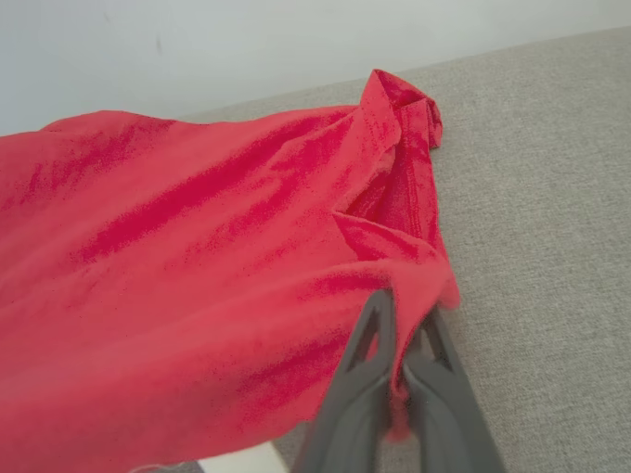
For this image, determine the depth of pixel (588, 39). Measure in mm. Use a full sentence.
Pixel (588, 39) sits 353 millimeters from the camera.
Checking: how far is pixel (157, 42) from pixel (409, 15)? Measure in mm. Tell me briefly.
Straight-line distance, pixel (157, 42) to pixel (409, 15): 260 millimeters.
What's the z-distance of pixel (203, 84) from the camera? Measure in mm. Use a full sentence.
Pixel (203, 84) lies at roughly 559 millimeters from the camera.
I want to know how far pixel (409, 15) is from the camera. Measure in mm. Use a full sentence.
From where the picture was taken, pixel (409, 15) is about 487 millimeters away.
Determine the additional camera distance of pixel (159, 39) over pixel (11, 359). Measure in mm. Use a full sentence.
Taking pixel (11, 359) as the reference, pixel (159, 39) is farther away by 299 millimeters.
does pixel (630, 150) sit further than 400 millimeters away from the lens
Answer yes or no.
no
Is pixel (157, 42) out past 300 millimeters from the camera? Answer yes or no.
yes
